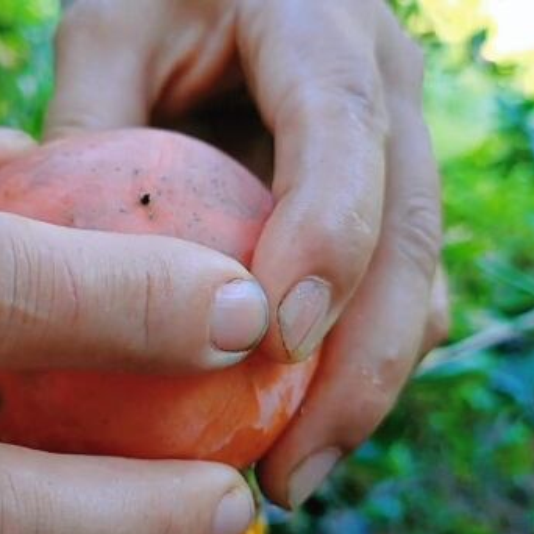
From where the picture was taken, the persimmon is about 10 in away.
